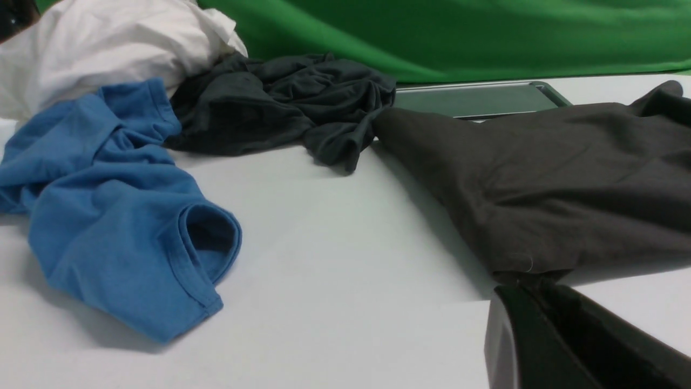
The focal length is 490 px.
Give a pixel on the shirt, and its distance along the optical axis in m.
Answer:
(567, 178), 0.385 m

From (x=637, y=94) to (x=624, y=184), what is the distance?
32.7cm

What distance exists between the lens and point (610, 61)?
0.653 m

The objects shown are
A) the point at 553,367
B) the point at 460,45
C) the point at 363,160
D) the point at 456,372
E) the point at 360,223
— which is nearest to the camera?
the point at 553,367

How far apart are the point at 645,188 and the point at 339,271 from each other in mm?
225

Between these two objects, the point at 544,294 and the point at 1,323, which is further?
the point at 1,323

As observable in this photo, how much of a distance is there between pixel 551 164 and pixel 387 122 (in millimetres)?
159

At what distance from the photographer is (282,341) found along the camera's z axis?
0.302 m

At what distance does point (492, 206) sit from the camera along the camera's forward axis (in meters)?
0.361

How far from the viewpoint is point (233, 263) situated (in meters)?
0.363

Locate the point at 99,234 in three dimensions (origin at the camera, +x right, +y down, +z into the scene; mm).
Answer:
(-164, 22, 323)

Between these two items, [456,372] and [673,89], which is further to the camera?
[673,89]

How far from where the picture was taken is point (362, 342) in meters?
0.300

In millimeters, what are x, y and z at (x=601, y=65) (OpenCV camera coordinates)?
(340, -181, 656)

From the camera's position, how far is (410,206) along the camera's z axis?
1.377 feet

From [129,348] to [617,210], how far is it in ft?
1.116

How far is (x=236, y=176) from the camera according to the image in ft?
1.538

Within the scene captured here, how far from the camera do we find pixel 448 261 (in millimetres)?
359
